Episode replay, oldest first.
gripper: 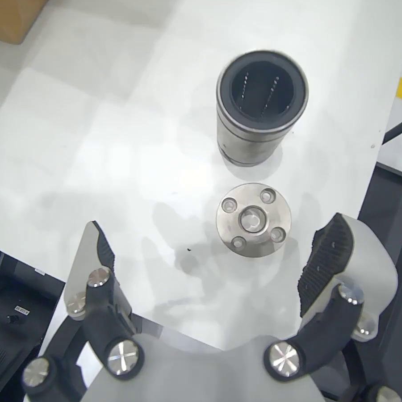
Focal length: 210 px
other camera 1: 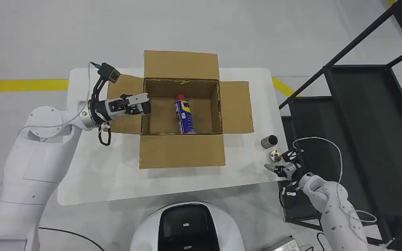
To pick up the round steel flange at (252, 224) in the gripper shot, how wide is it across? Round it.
Looks like 6 centimeters.
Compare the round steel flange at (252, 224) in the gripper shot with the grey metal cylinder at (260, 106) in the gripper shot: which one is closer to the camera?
It's the grey metal cylinder.
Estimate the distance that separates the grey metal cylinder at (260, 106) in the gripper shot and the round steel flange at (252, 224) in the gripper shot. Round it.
About 9 centimeters, straight-line.
